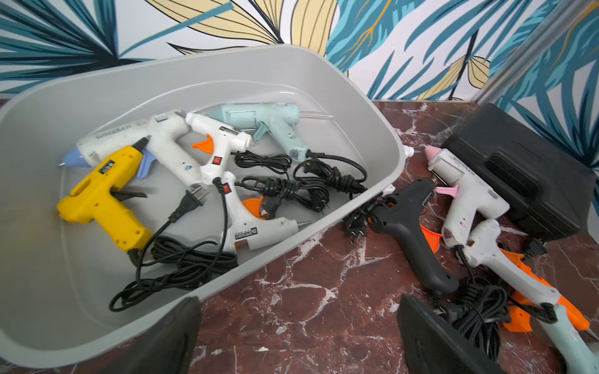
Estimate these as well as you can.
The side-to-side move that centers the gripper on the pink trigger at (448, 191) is twenty-seven centimetres right.
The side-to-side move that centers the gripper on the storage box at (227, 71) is thirteen centimetres left.
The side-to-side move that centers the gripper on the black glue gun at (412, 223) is seventeen centimetres right.
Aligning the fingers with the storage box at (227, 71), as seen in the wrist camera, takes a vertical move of nine centimetres up.
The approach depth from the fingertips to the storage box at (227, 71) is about thirty-six centimetres.
